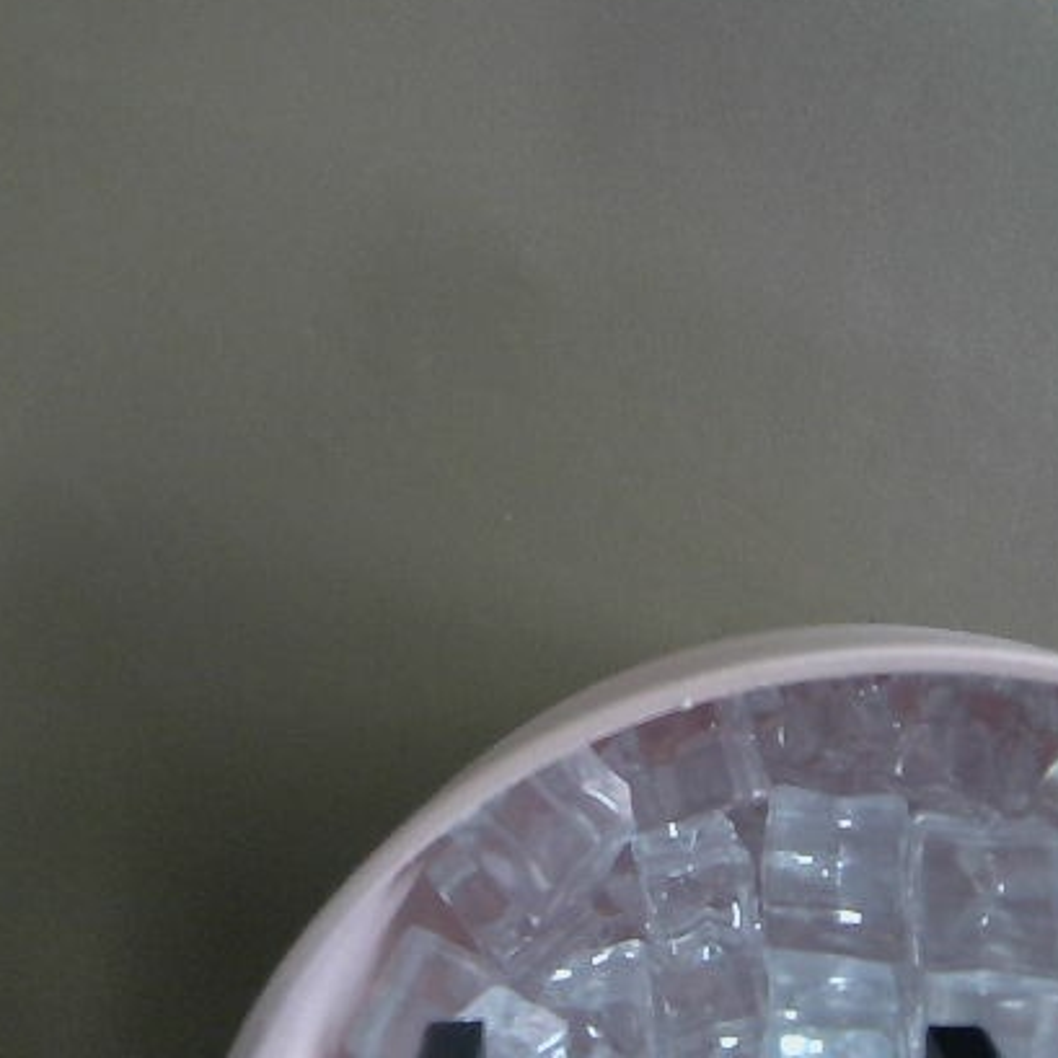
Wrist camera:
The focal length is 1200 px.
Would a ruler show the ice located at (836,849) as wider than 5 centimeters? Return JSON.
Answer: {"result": false}
